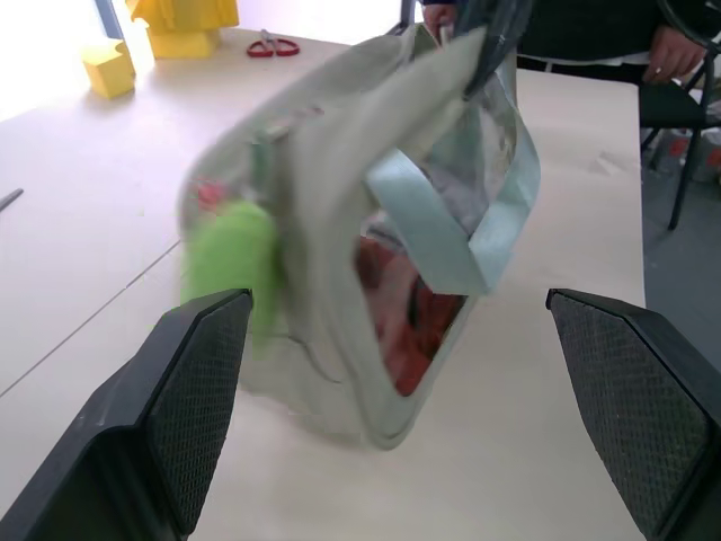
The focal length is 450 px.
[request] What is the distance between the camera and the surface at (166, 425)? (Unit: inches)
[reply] That's 2.4 in.
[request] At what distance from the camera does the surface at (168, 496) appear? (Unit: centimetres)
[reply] It's roughly 6.3 cm from the lens.
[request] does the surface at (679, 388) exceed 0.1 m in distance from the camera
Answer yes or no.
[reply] no
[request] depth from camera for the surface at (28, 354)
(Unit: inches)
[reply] Estimated at 12.6 in.
